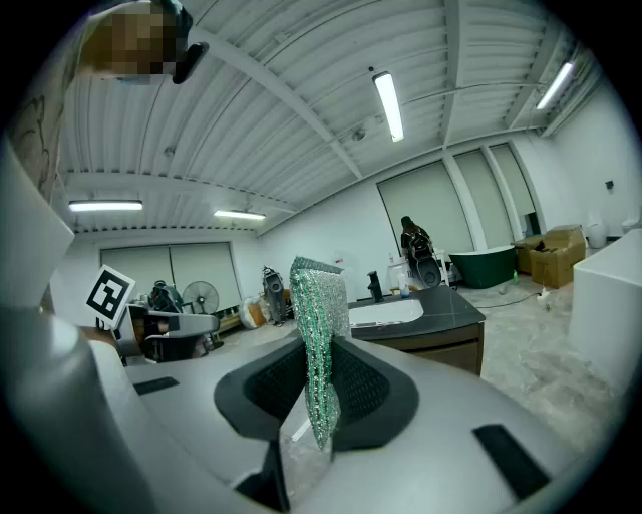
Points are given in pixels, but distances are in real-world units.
The point at (344, 245) and the point at (224, 234) sit about 3.46 m from each other.
The point at (331, 123) and the point at (384, 354) sit about 2.59 m from each other.
The point at (380, 178) and the point at (341, 182) sit about 0.92 m from each other.
The point at (341, 182) has a depth from the camera of 3.31 m.
Between the point at (331, 123) and the point at (327, 155), the more distant from the lens is the point at (327, 155).
The distance between the lens and the point at (224, 234) is 3.97 m.
From the lens, the point at (384, 354) is about 0.07 m away.
